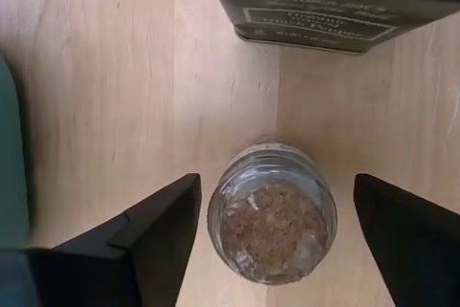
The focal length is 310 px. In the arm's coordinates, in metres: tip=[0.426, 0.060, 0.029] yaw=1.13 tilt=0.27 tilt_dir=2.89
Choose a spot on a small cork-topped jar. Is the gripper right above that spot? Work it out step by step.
Small cork-topped jar: pixel (272, 212)
Going straight down, the gripper lands at: (276, 191)
Error right in the image ≈ -0.002 m
Error up in the image ≈ 0.002 m
Image right, in the arm's axes = (cos(yaw), sin(yaw)) = (cos(1.13), sin(1.13)) = (0.427, 0.904)
Image up, in the arm's axes = (-sin(yaw), cos(yaw)) = (-0.904, 0.427)
Move = error right × image right + error up × image up = -0.002 × (0.427, 0.904) + 0.002 × (-0.904, 0.427) = (-0.003, -0.001) m
New position = tip + move = (0.426, 0.060) + (-0.003, -0.001) = (0.423, 0.059) m
Distance to move = √((-0.003)² + (-0.001)²) = 0.003 m
Lined up (within 0.02 m)? 0.003 < 0.02, so yes
